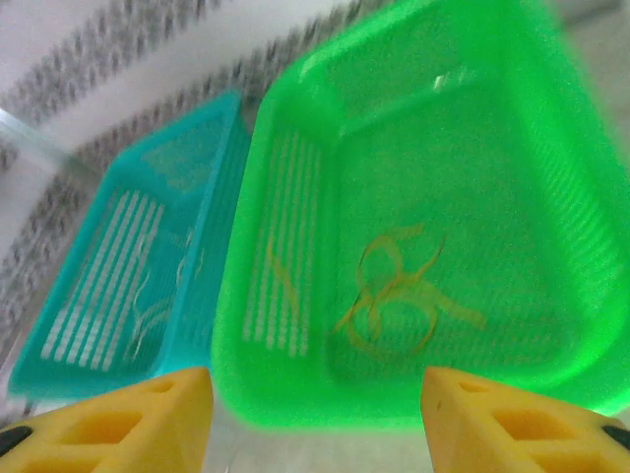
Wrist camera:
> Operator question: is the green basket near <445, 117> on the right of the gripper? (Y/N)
Y
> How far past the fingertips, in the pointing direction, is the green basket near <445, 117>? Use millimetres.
338
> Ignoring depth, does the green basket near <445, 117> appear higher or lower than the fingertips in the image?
higher
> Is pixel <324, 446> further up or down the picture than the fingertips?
down
